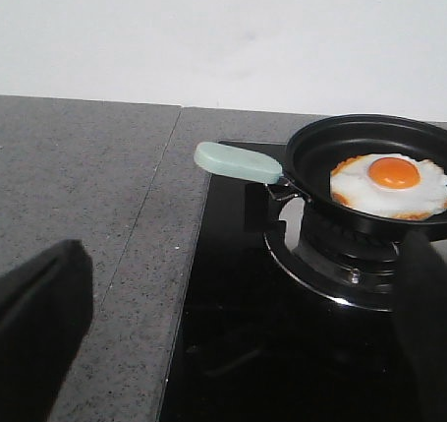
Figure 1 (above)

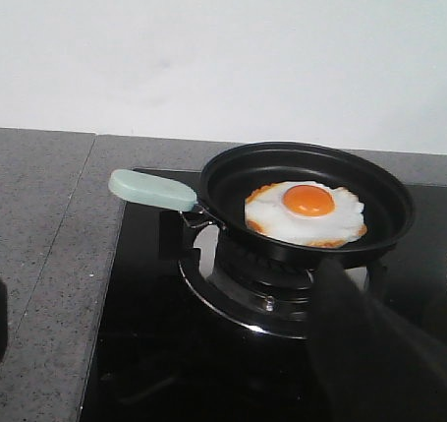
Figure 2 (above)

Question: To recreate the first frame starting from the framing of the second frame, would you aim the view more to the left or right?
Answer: left

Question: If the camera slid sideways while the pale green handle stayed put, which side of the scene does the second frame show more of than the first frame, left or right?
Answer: right

